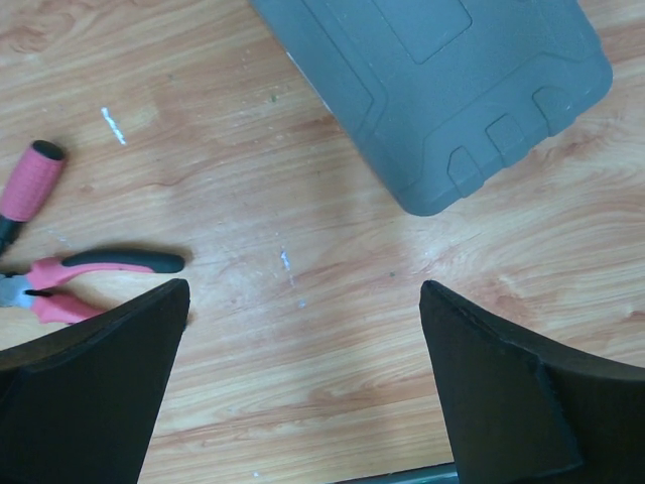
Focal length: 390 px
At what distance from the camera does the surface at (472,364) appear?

0.101 m

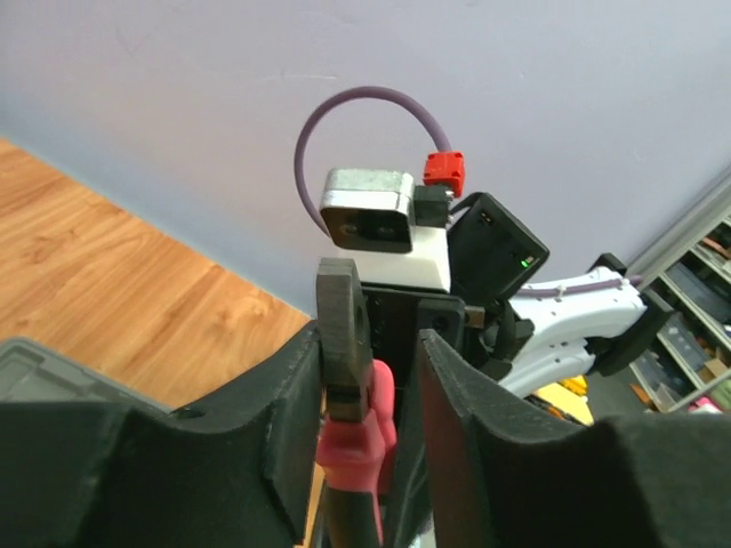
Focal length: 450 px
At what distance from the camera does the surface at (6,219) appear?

0.543 m

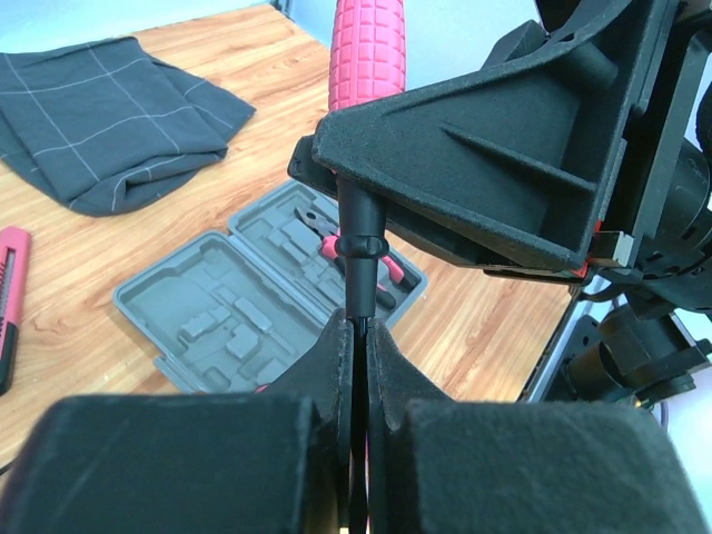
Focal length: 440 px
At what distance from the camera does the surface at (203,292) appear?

0.417 m

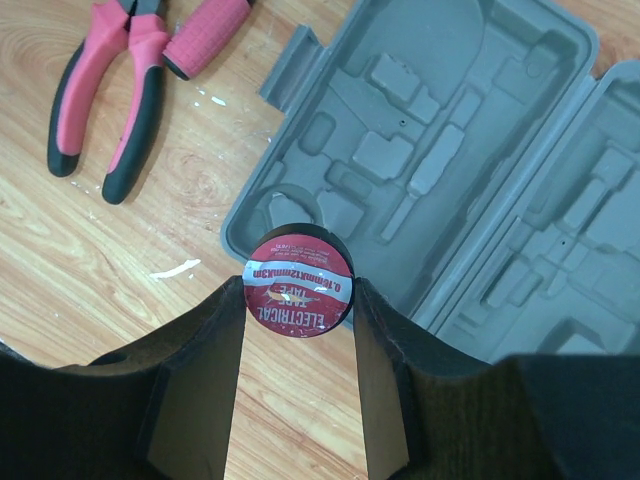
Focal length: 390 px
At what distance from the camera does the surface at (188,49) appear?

0.207 m

